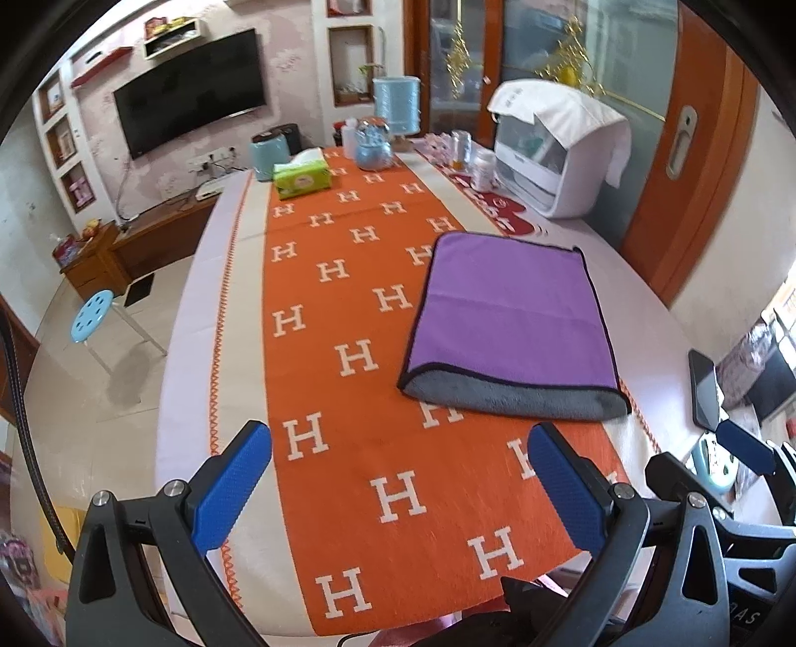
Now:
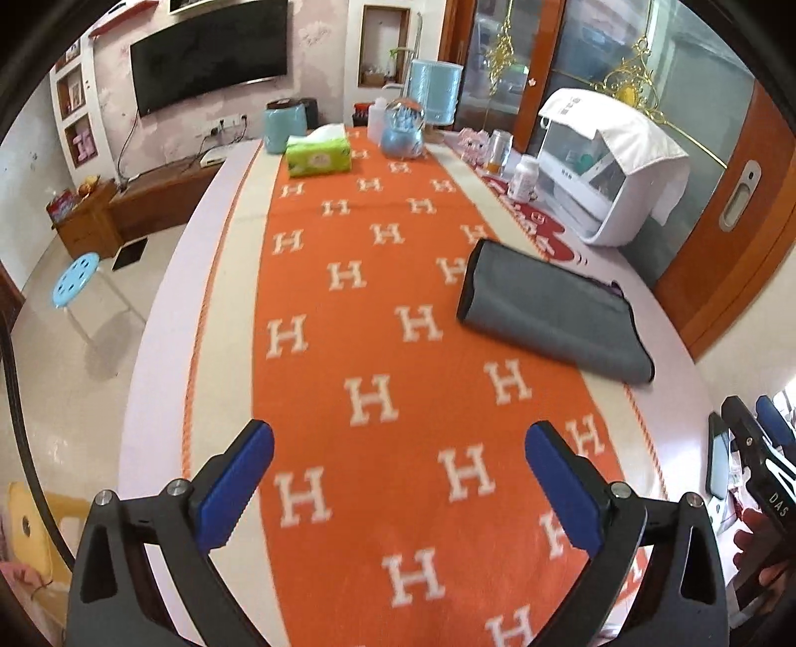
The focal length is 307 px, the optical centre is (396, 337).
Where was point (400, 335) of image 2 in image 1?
[377, 307]
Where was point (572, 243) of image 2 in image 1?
[533, 219]
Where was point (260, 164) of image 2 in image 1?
[253, 191]
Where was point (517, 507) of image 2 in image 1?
[485, 432]
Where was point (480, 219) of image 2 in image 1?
[445, 211]
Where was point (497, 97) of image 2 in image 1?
[462, 97]
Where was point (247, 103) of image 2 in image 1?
[232, 135]
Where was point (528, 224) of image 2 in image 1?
[489, 209]
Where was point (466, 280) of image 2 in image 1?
[431, 261]
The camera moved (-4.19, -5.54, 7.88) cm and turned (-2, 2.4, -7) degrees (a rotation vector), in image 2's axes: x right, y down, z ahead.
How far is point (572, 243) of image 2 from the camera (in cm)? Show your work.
Same point in image 1: (533, 219)
Lens distortion: too large to triangulate
Estimated depth ~ 50.6 cm
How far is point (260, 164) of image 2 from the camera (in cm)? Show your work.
Same point in image 1: (253, 191)
Lens distortion: too large to triangulate
Estimated depth ~ 58.7 cm
